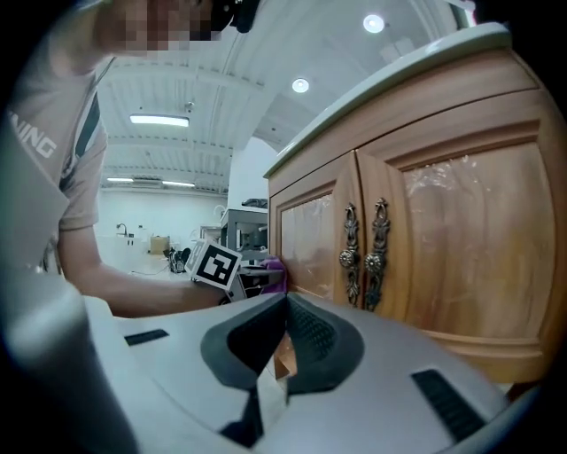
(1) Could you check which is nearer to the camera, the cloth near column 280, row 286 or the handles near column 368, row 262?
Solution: The handles is the nearer one.
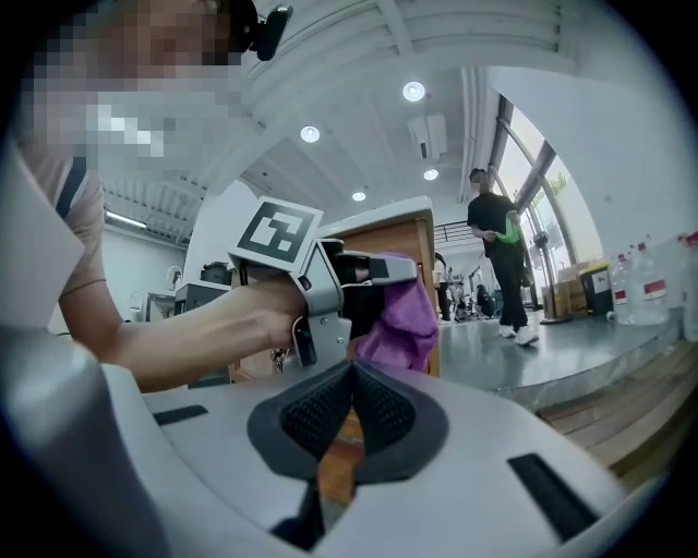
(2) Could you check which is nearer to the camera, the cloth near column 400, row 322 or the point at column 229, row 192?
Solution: The cloth near column 400, row 322 is the nearer one.
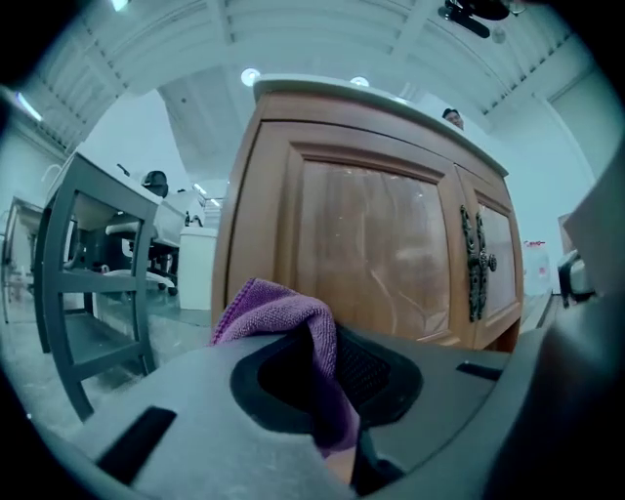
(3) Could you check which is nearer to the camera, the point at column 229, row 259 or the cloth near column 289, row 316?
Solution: The cloth near column 289, row 316 is the nearer one.
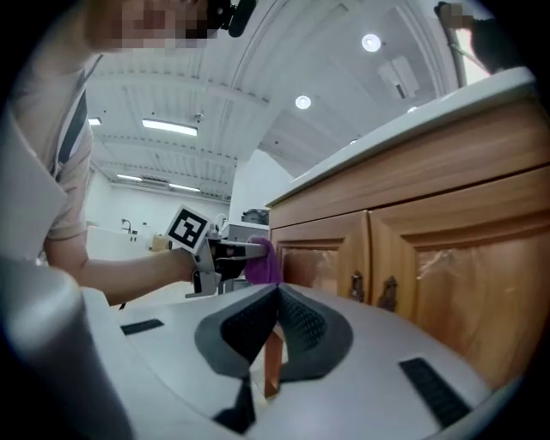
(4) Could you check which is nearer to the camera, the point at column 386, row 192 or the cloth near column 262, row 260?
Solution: The point at column 386, row 192 is the nearer one.
